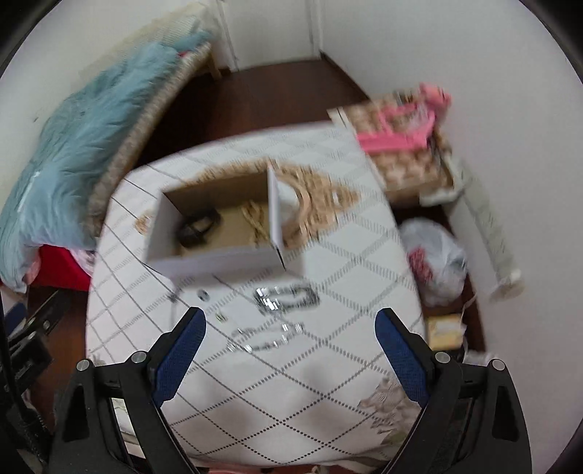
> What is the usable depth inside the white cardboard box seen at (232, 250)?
7 centimetres.
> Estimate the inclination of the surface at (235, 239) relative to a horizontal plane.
1 degree.
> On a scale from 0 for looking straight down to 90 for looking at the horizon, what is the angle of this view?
29 degrees.
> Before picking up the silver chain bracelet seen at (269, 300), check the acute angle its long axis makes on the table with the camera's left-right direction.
5 degrees.
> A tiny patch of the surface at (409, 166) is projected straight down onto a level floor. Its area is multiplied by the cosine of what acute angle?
4 degrees.
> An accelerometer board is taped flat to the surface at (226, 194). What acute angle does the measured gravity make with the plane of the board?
7 degrees.
